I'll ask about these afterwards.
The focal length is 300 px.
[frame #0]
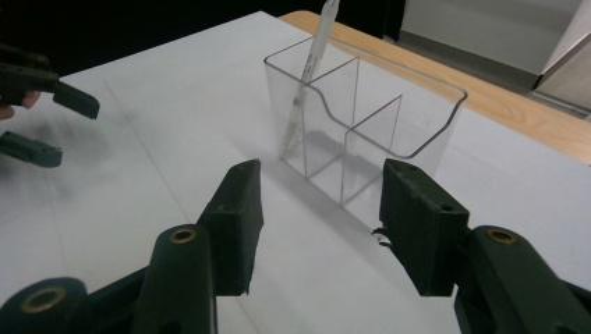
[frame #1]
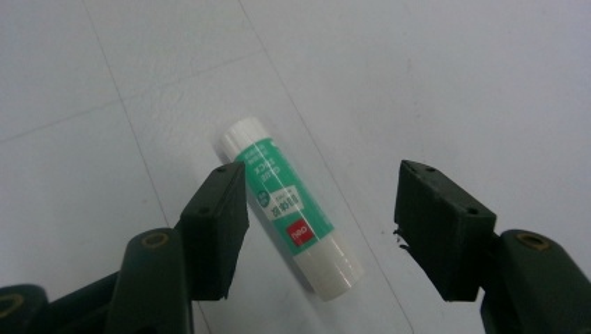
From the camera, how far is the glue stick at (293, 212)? Approximately 5.8 in
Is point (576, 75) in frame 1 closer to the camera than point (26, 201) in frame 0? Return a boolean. True
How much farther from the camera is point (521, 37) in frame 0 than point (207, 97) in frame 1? 45.2 in
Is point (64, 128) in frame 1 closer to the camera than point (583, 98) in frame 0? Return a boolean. True
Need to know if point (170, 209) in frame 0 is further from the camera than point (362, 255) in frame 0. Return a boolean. True
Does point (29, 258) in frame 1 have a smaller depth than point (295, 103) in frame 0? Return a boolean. True
